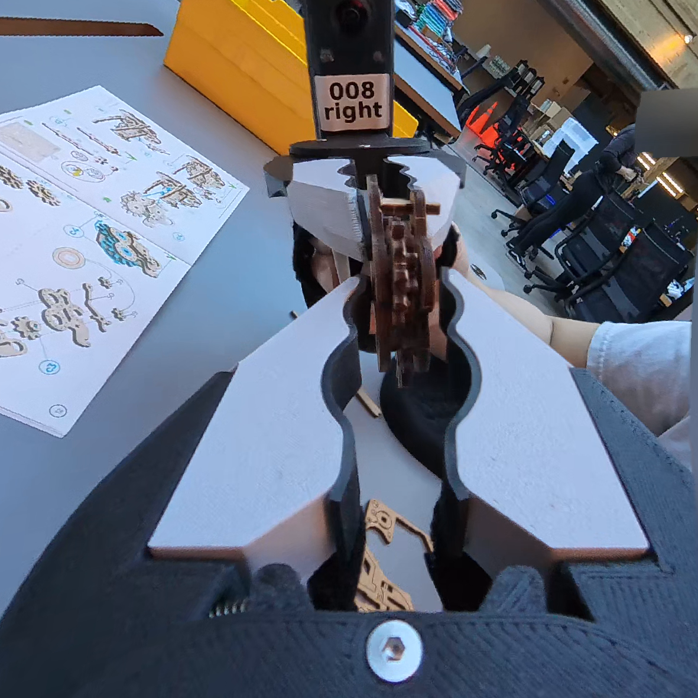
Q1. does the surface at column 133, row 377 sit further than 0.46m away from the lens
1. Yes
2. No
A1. 2. No

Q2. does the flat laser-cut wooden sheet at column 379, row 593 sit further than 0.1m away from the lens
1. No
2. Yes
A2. 2. Yes

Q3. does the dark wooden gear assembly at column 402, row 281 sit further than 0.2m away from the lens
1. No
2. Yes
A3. 1. No

